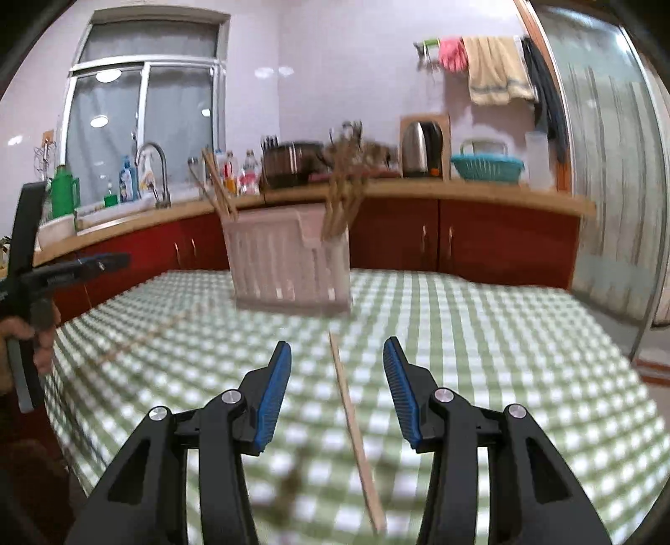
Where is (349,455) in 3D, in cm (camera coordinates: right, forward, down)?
(0.9, 15.0, 11.9)

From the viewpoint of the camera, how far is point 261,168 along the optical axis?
1239mm

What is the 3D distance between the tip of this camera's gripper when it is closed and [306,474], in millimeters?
94

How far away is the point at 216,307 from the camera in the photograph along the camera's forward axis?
40.6 cm

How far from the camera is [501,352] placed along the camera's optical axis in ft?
0.784

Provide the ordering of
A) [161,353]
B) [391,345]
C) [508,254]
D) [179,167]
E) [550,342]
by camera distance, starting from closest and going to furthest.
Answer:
[391,345], [550,342], [161,353], [508,254], [179,167]

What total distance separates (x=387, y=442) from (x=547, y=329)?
274 mm

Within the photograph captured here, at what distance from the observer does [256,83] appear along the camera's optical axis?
132.7 cm

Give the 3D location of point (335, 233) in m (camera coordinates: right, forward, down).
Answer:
(-0.001, 0.311, -0.062)

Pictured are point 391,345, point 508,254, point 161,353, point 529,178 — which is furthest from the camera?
point 529,178

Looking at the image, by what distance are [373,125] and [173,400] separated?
1.397 metres

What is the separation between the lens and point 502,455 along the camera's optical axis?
0.051 metres

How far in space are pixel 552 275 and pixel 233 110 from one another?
180.9 cm

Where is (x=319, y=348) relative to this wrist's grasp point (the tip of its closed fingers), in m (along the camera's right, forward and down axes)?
(-0.020, 0.159, 0.037)

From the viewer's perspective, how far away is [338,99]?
122.0 centimetres

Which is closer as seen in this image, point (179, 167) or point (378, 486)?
point (378, 486)

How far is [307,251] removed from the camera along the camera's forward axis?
0.325 metres

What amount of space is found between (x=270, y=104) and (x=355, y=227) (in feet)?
4.635

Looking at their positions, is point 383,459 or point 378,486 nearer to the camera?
point 378,486

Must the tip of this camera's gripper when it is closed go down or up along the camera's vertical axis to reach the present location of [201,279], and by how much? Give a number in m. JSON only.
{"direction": "up", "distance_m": 0.048}

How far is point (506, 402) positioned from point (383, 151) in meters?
0.995

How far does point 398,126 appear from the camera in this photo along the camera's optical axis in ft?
3.538

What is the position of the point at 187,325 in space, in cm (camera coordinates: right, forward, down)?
(-23.1, 34.9, 6.4)

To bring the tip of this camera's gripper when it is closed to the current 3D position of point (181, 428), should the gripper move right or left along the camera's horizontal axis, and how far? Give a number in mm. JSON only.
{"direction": "left", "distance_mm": 49}

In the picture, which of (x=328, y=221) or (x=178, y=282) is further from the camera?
(x=178, y=282)

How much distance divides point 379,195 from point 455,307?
1.435ft

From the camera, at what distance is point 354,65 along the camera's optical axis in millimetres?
1070
